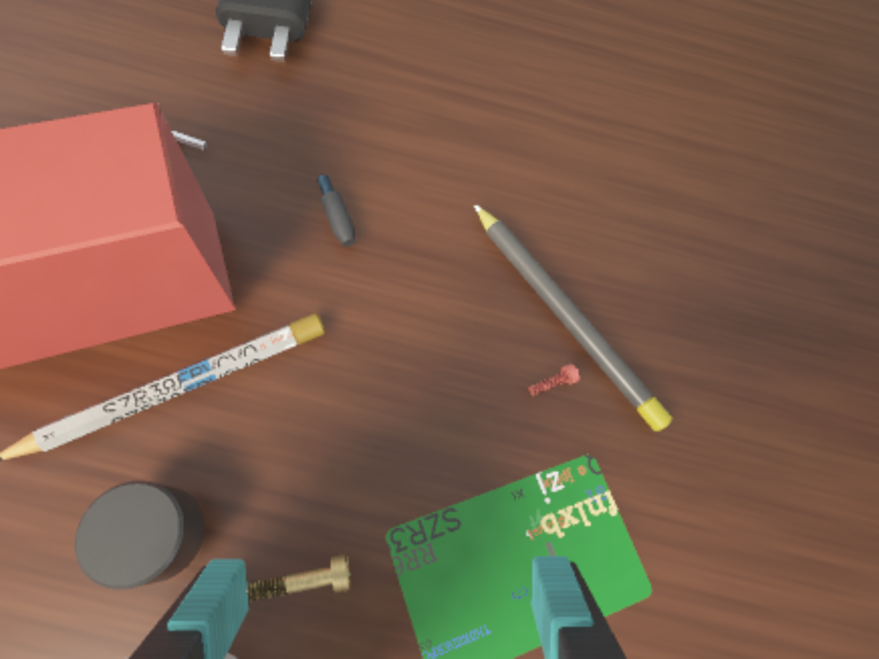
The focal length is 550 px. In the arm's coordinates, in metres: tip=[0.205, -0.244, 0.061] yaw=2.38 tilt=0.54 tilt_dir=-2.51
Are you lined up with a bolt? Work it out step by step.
Bolt: at (305, 581)
Spot straight below the gripper: (383, 563)
Offset right in the picture ≈ -0.026 m
Offset up in the picture ≈ -0.005 m
Picture right, in the arm's axes = (cos(yaw), sin(yaw)) = (cos(2.38), sin(2.38)) = (-0.724, 0.690)
Picture up, in the arm's axes = (-sin(yaw), cos(yaw)) = (-0.690, -0.724)
Move = offset right * picture right + offset up * picture up = -0.026 * (-0.724, 0.690) + (-0.005) * (-0.690, -0.724) = (0.022, -0.014) m
New position = tip + move = (0.205, -0.244) + (0.022, -0.014) = (0.227, -0.258) m
Distance to move = sqrt(0.022^2 + (-0.014)^2) = 0.026 m
Lined up (within 0.02 m)? 0.026 >= 0.02, so no
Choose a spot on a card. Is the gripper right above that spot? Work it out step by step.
Card: at (490, 557)
Spot straight below the gripper: (383, 563)
Offset right in the picture ≈ 0.038 m
Offset up in the picture ≈ 0.002 m
Picture right, in the arm's axes = (cos(yaw), sin(yaw)) = (cos(2.38), sin(2.38)) = (-0.724, 0.690)
Picture up, in the arm's axes = (-sin(yaw), cos(yaw)) = (-0.690, -0.724)
Move = offset right * picture right + offset up * picture up = 0.038 * (-0.724, 0.690) + 0.002 * (-0.690, -0.724) = (-0.029, 0.025) m
New position = tip + move = (0.205, -0.244) + (-0.029, 0.025) = (0.176, -0.219) m
Distance to move = sqrt((-0.029)^2 + 0.025^2) = 0.038 m
Lined up (within 0.02 m)? 0.038 >= 0.02, so no
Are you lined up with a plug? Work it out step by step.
Plug: at (337, 212)
Spot straight below the gripper: (383, 563)
Offset right in the picture ≈ -0.023 m
Offset up in the picture ≈ 0.137 m
Picture right, in the arm's axes = (cos(yaw), sin(yaw)) = (cos(2.38), sin(2.38)) = (-0.724, 0.690)
Picture up, in the arm's axes = (-sin(yaw), cos(yaw)) = (-0.690, -0.724)
Move = offset right * picture right + offset up * picture up = -0.023 * (-0.724, 0.690) + 0.137 * (-0.690, -0.724) = (-0.078, -0.115) m
New position = tip + move = (0.205, -0.244) + (-0.078, -0.115) = (0.127, -0.359) m
Distance to move = sqrt((-0.078)^2 + (-0.115)^2) = 0.139 m
Lined up (within 0.02 m)? 0.139 >= 0.02, so no
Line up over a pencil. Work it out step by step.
Pencil: at (164, 387)
Spot straight below the gripper: (383, 563)
Offset right in the picture ≈ -0.081 m
Offset up in the picture ≈ 0.061 m
Picture right, in the arm's axes = (cos(yaw), sin(yaw)) = (cos(2.38), sin(2.38)) = (-0.724, 0.690)
Picture up, in the arm's axes = (-sin(yaw), cos(yaw)) = (-0.690, -0.724)
Move = offset right * picture right + offset up * picture up = -0.081 * (-0.724, 0.690) + 0.061 * (-0.690, -0.724) = (0.017, -0.100) m
New position = tip + move = (0.205, -0.244) + (0.017, -0.100) = (0.222, -0.344) m
Distance to move = sqrt(0.017^2 + (-0.100)^2) = 0.101 m
Lined up before the move (within 0.02 m)? 0.101 >= 0.02, so no
